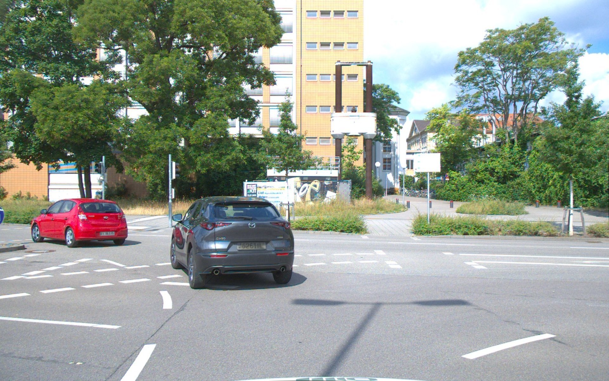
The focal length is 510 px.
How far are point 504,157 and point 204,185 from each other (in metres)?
29.9

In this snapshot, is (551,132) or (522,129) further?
(522,129)

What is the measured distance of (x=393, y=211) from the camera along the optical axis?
33.4 meters

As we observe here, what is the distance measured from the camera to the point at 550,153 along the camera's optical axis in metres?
21.0

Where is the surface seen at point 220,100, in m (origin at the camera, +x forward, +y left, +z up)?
(35.95, 6.21, 5.82)

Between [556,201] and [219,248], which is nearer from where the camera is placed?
[219,248]

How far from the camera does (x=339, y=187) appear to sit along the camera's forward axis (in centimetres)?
3468

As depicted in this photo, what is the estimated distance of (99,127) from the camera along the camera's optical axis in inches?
1256

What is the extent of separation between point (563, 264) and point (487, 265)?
2057 millimetres

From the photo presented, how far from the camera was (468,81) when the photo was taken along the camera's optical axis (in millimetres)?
52960

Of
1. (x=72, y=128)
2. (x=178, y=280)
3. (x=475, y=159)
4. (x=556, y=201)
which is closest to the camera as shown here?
(x=178, y=280)

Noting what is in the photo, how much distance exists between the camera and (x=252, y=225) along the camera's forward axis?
821 cm

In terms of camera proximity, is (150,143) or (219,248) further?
(150,143)

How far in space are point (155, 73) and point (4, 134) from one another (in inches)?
467

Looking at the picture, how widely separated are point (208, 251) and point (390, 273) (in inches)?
162

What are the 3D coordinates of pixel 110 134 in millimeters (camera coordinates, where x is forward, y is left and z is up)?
(32668, 12684, 3227)

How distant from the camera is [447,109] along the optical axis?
60675 millimetres

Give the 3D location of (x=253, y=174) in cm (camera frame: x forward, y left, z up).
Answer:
(4219, 463, 102)

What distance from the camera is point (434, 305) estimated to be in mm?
7315

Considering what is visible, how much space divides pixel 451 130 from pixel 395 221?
33077mm

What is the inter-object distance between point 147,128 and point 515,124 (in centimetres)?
3538

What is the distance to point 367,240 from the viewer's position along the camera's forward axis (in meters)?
19.0

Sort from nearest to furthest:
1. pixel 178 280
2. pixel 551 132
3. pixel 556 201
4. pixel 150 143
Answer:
pixel 178 280
pixel 551 132
pixel 150 143
pixel 556 201
